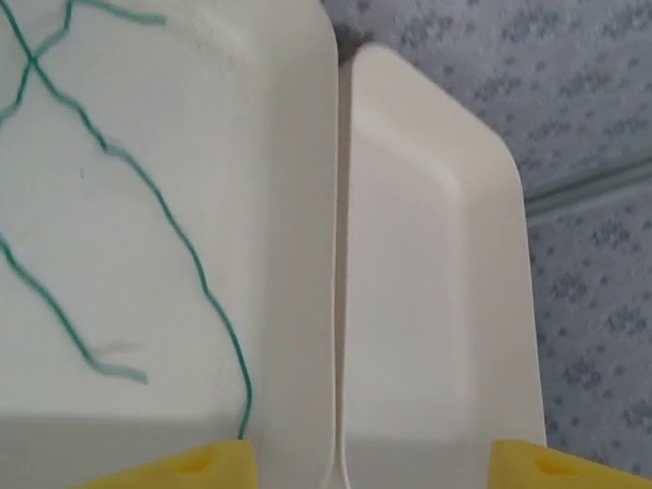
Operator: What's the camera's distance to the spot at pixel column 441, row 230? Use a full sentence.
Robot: The camera sees the spot at pixel column 441, row 230 at a depth of 56.3cm.
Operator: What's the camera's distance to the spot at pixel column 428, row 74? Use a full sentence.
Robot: The camera sees the spot at pixel column 428, row 74 at a depth of 50.8cm.
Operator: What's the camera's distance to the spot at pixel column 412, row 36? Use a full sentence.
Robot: The camera sees the spot at pixel column 412, row 36 at a depth of 46.1cm.
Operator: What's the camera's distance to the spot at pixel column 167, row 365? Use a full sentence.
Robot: The camera sees the spot at pixel column 167, row 365 at a depth of 32.0cm.
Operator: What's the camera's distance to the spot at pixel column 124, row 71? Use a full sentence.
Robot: The camera sees the spot at pixel column 124, row 71 at a depth of 35.5cm.
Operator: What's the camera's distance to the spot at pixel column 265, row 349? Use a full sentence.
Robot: The camera sees the spot at pixel column 265, row 349 at a depth of 35.5cm.
